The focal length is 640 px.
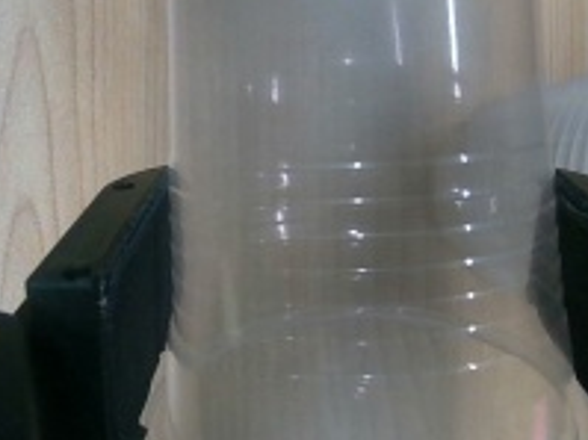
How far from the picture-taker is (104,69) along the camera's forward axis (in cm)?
18.7

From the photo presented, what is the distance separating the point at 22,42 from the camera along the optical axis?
0.180m

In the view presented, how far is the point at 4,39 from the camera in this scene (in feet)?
0.584

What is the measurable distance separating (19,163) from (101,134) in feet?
0.079

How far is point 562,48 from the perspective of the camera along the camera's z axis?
238 millimetres

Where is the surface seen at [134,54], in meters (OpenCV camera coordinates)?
(-0.048, -0.049, 0.189)

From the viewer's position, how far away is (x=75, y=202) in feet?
0.606

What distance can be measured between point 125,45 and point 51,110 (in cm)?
2.9

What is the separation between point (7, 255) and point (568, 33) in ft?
0.687

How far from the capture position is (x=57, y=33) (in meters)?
0.182

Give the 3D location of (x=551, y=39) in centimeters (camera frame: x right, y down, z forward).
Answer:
(9.6, -6.8, 23.6)

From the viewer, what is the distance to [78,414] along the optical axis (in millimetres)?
71

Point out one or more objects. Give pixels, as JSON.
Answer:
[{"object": "cup", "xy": [356, 98]}]

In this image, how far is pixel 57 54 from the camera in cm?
18.3
